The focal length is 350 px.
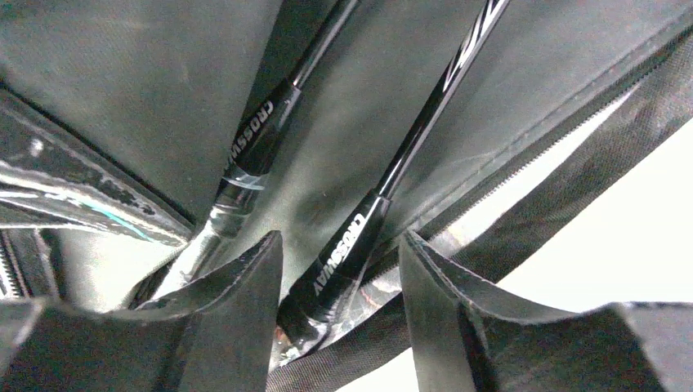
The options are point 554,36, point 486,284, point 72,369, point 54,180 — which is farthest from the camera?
point 554,36

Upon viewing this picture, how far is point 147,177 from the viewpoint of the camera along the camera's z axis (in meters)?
0.08

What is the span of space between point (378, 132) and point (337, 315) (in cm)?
7.6

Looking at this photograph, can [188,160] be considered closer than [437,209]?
Yes

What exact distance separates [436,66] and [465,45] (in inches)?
0.89

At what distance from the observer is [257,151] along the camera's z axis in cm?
14.2

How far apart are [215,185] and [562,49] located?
137mm

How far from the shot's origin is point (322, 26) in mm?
144

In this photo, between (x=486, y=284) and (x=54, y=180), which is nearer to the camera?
(x=54, y=180)

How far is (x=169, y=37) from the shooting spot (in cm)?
7.3

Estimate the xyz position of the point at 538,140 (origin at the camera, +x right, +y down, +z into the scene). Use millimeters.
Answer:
(76, -22, 138)

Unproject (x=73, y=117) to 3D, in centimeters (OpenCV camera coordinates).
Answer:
(-4.8, -1.4, 6.3)

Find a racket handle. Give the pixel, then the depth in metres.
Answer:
(347, 245), 0.126 metres

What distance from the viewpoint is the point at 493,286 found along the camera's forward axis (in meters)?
0.09

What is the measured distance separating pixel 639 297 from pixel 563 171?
0.06m

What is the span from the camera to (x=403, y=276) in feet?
0.42

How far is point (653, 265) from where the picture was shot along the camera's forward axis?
136 mm

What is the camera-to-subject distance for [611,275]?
0.456 ft
